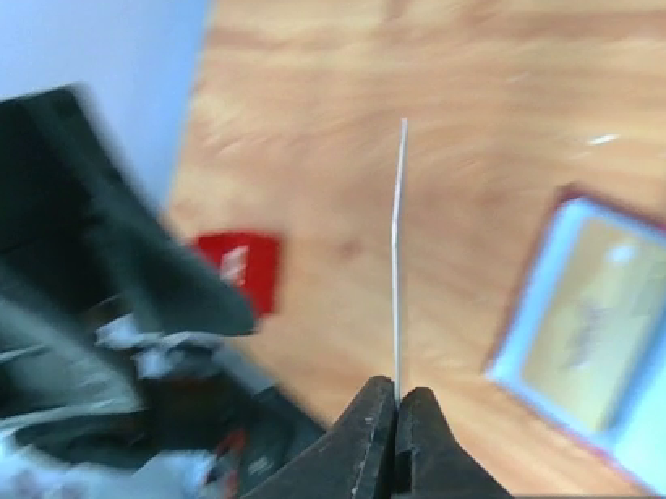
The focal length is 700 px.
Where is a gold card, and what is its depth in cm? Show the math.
Location: (623, 269)
Edge pixels: (559, 409), (638, 235)
Size in pixels = sqrt((638 - 559)^2 + (409 - 235)^2) = 191 px
Actual size: about 8.4 cm
Depth = focal length * actual size / size in pixels = 700 * 8.4 / 191 = 30.8 cm
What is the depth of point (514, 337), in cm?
34.2
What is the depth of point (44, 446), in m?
0.456
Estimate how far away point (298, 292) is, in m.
0.513
